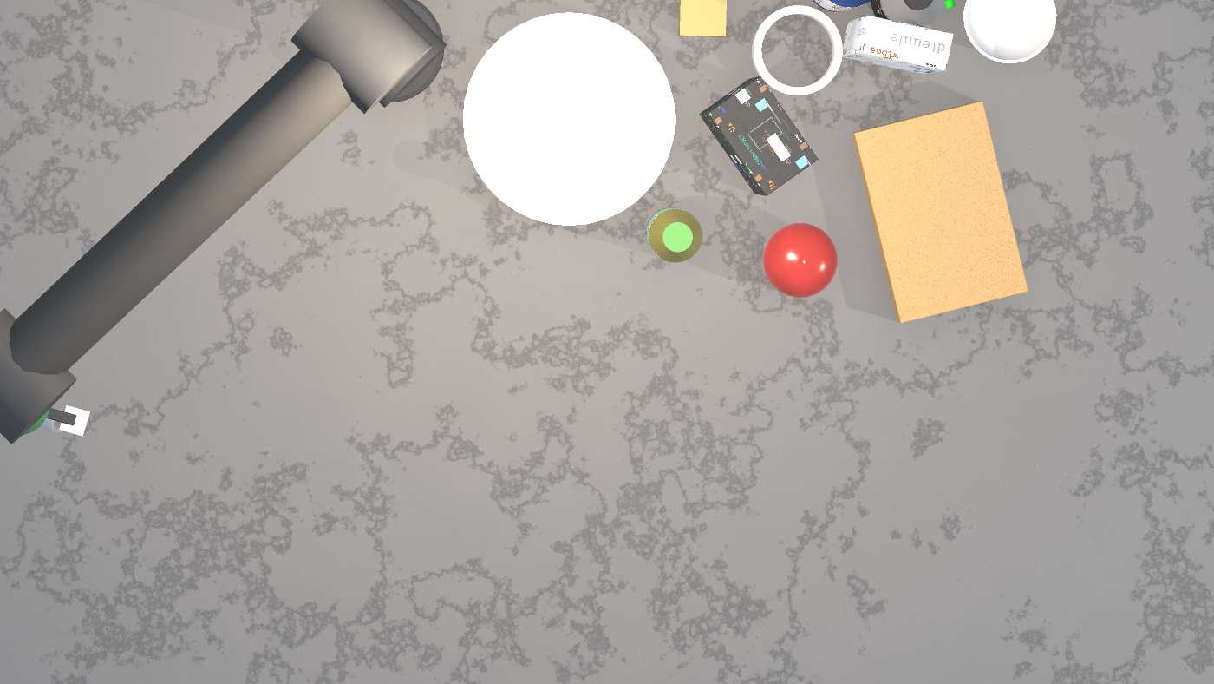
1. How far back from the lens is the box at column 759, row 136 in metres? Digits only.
3.21
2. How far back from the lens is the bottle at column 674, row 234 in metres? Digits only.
3.24
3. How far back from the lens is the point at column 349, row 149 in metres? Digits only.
3.36
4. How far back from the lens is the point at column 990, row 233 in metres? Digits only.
3.35
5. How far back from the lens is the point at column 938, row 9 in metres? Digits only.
3.25
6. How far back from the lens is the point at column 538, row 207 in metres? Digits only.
3.35
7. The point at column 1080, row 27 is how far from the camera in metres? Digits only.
3.37
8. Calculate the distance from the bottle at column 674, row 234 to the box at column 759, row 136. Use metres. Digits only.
0.13
